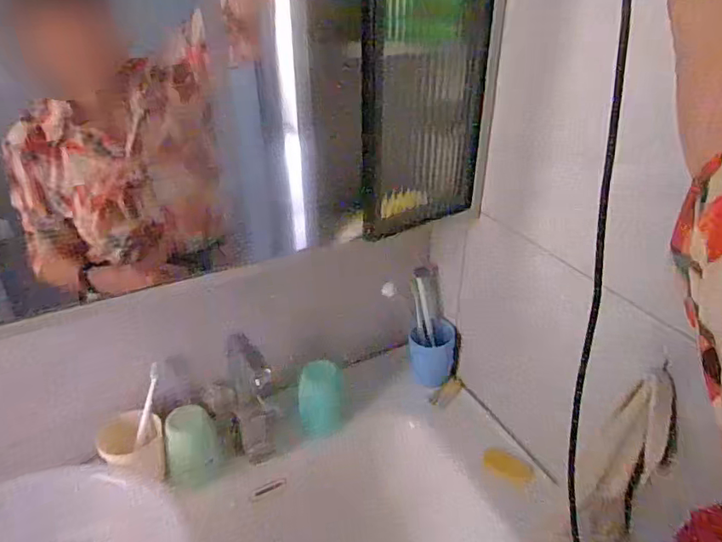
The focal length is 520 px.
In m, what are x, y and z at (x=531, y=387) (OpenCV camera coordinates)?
(0.232, 0.158, 0.690)

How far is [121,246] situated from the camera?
90.8 centimetres

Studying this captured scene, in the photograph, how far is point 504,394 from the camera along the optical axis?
743 millimetres

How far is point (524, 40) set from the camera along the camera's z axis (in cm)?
53.7

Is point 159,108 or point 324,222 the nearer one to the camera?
point 324,222

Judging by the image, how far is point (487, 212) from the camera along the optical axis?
2.229ft

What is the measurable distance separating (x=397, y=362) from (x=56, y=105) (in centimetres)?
67.6

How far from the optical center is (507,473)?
68.9cm

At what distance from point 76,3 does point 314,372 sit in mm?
756

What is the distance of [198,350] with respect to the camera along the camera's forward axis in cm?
71.2

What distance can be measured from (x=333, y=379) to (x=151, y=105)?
1.760 ft

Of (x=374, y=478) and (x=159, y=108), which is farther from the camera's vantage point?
(x=159, y=108)

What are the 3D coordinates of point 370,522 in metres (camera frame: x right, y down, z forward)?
(0.015, 0.364, 0.758)

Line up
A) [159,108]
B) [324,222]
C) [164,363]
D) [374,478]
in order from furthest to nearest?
[159,108], [374,478], [164,363], [324,222]

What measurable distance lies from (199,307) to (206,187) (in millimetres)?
307

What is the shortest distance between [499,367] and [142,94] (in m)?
0.718

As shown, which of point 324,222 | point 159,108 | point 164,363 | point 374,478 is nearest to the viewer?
point 324,222

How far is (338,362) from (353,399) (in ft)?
0.201

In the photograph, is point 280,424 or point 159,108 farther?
point 159,108

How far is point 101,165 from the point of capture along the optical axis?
846 millimetres

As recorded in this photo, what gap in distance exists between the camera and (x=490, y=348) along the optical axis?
2.475 feet

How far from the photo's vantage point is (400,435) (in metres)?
0.804

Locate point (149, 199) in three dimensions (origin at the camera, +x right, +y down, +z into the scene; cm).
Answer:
(-35.8, -12.1, 90.1)
